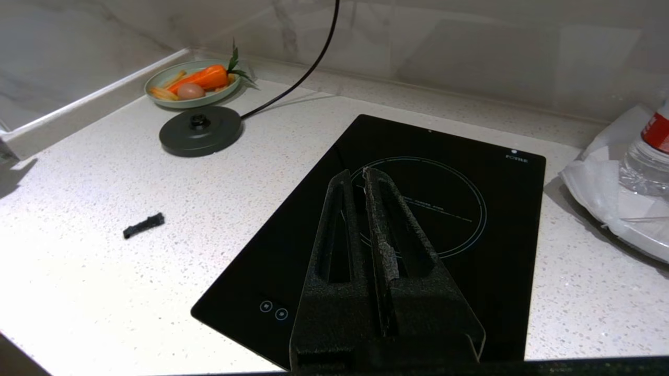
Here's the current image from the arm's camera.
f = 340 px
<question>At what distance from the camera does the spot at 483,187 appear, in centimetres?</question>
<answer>45.3 cm</answer>
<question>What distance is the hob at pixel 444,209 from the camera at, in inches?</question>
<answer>16.9 in</answer>
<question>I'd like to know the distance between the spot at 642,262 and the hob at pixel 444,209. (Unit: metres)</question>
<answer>0.212 m</answer>
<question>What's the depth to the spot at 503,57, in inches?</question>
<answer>19.9 in</answer>
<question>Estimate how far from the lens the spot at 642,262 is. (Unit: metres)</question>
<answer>0.367 m</answer>
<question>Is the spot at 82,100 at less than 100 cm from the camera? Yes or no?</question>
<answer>yes</answer>
